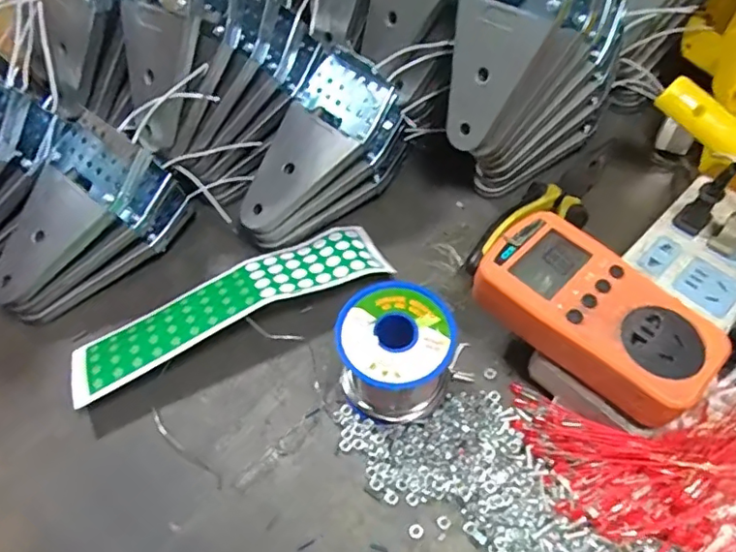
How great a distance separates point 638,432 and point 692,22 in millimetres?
335

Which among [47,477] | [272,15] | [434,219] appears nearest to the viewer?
[47,477]

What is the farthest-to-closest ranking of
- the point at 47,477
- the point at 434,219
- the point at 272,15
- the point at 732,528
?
the point at 434,219 > the point at 272,15 > the point at 47,477 > the point at 732,528

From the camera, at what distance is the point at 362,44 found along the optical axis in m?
0.43

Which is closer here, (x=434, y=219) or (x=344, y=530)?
(x=344, y=530)

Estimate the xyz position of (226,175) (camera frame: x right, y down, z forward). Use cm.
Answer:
(-11.2, -7.9, 44.5)

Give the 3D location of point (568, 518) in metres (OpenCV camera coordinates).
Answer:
(0.108, 0.130, 0.302)

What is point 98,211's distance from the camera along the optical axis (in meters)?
0.37

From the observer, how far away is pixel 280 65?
1.325ft

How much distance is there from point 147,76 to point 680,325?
0.35 m

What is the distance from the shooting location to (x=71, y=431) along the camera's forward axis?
35.3 centimetres

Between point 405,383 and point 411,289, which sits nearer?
point 405,383

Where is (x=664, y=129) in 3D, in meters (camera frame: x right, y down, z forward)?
(0.241, -0.119, 0.460)

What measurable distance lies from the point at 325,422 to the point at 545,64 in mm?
264

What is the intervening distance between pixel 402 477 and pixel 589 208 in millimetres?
253

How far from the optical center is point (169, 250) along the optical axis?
0.44m

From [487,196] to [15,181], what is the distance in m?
0.34

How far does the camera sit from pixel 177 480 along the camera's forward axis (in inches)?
13.19

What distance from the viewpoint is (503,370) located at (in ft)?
1.19

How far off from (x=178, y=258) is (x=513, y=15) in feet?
0.96

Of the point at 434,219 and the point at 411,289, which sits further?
the point at 434,219

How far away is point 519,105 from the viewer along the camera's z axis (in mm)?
373

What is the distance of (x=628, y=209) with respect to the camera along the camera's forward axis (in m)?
0.44
